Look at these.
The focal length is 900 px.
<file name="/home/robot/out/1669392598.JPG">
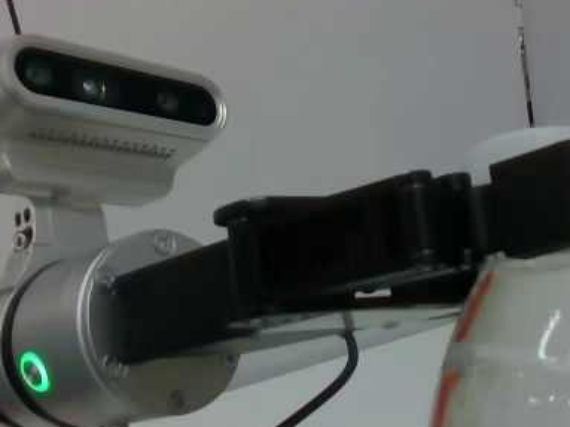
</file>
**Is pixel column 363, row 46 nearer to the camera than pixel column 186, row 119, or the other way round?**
pixel column 186, row 119

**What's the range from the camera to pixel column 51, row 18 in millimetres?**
697

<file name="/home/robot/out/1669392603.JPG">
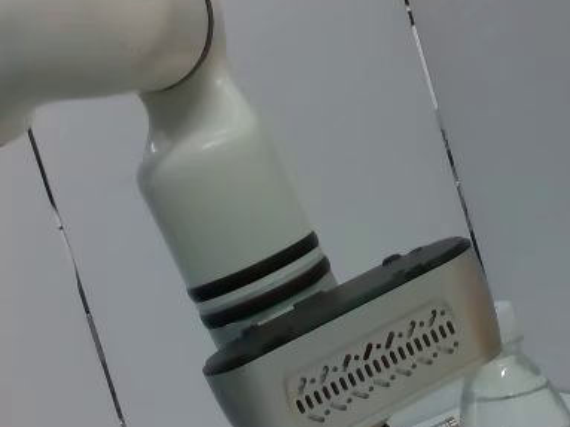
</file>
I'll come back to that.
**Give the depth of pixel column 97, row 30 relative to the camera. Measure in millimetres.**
334

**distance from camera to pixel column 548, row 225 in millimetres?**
836

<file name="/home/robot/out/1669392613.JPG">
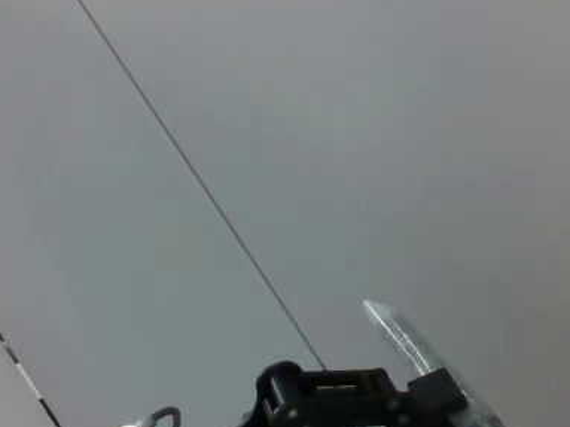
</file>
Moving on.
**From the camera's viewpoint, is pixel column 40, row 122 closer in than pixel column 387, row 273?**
no

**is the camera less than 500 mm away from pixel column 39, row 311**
no

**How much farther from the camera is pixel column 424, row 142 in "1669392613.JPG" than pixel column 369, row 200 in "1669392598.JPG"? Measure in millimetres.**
401

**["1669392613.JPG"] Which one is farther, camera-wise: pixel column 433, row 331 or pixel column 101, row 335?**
pixel column 101, row 335

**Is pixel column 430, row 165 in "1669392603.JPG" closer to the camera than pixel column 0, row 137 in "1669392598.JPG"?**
no

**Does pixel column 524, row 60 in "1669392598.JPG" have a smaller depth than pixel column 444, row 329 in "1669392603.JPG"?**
no

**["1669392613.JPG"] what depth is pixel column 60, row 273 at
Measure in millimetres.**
881

